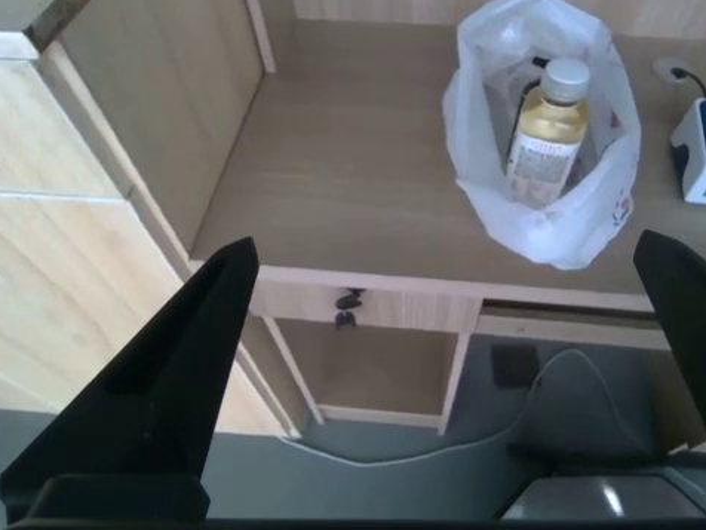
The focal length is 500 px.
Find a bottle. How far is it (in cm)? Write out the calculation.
Location: (549, 135)
Edges: (518, 119), (580, 143)
Apparent span = √((580 - 518)² + (143 - 119)²) = 66 px
Real span ≈ 6.0 cm
Depth = focal length · real span / apparent span = 500 · 6.0 / 66 = 45.5 cm
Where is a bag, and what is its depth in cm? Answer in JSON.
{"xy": [525, 27], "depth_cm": 60.3}
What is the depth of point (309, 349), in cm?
91.7
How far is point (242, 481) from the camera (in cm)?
107.0
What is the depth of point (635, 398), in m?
1.146
